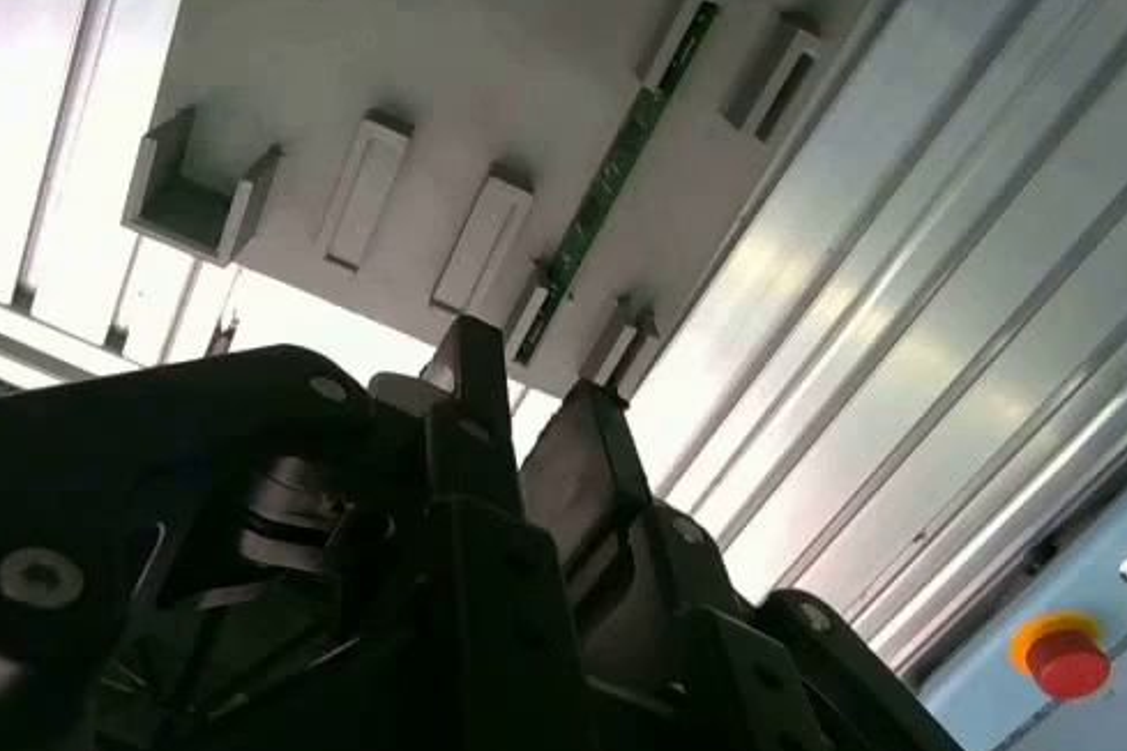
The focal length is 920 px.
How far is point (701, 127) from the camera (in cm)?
31.7
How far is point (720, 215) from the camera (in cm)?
33.3
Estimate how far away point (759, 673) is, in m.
0.094
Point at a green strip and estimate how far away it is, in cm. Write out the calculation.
Pixel: (621, 155)
Edge pixels: (519, 345), (705, 3)
Span in the image = √((705 - 519)² + (345 - 3)²) = 389 px
Physical span ≈ 12.8 cm
Depth = focal length · physical span / span in the image = 920 · 12.8 / 389 = 30.3 cm
